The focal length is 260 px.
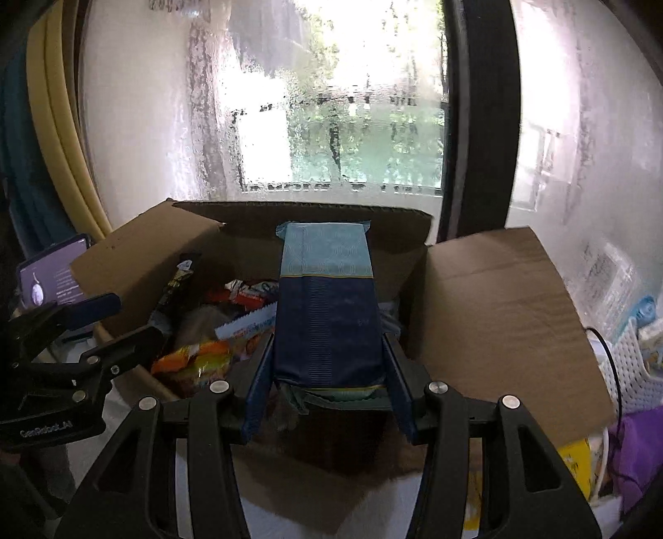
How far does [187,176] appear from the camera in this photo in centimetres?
35.1

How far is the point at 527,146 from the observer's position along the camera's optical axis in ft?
3.726

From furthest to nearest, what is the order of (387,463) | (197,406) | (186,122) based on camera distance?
(186,122)
(387,463)
(197,406)

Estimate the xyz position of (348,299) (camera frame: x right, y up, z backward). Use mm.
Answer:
(10, -14, -122)

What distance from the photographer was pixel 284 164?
311 mm

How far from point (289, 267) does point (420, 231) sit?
0.395 feet

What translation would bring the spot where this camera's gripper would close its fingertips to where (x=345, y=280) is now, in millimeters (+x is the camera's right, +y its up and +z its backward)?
(8, 32, 0)

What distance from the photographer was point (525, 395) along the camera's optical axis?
8.4 cm

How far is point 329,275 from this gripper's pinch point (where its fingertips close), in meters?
0.034

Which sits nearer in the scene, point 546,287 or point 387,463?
point 387,463

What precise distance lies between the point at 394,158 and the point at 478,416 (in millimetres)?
287

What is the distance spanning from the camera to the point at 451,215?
279 mm

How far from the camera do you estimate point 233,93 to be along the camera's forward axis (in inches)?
10.37

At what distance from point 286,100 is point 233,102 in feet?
0.258

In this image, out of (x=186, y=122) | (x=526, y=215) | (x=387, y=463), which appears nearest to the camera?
(x=387, y=463)

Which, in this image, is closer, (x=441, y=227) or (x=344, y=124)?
(x=344, y=124)

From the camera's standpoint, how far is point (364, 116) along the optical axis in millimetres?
258

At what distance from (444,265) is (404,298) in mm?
90

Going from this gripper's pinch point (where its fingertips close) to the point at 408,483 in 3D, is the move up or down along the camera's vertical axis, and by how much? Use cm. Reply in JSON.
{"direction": "down", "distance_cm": 5.7}

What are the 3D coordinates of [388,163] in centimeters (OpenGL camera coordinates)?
(7.4, 13.1, -28.5)

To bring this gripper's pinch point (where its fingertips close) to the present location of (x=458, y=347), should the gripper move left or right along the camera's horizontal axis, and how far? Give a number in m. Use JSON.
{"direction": "right", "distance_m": 0.076}

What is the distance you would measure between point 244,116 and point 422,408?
0.355 metres

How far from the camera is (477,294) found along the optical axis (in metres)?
0.159

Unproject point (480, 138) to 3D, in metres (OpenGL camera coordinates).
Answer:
(0.156, 0.136, -0.201)

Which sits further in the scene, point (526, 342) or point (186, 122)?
point (186, 122)

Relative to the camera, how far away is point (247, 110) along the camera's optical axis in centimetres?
27.5

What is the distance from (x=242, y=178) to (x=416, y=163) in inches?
9.32
